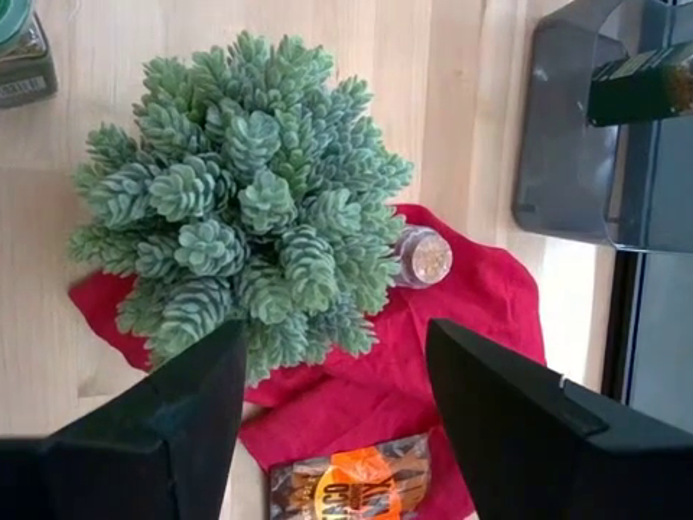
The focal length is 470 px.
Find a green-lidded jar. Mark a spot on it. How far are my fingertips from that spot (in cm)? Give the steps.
Where the fingertips would meet: pixel (336, 341), depth ≈ 10.9 cm
Green-lidded jar: pixel (663, 84), depth ≈ 33.9 cm
Forward = object depth - fingertip depth = 33.9 - 10.9 = 23.0 cm
Right of the fingertips ≈ 26.4 cm
Down from the fingertips ≈ -14.9 cm
Straight-line distance = √(forward² + right² + down²) = √(23.0² + 26.4² + (-14.9)²) = 38.1 cm
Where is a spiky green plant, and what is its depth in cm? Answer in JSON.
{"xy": [246, 218], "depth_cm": 16.7}
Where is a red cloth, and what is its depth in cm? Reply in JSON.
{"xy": [352, 403], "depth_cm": 32.4}
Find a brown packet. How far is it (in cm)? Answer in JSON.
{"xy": [365, 483], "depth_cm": 33.7}
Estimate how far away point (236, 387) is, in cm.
9.3
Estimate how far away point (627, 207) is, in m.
0.44
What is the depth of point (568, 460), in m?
0.06
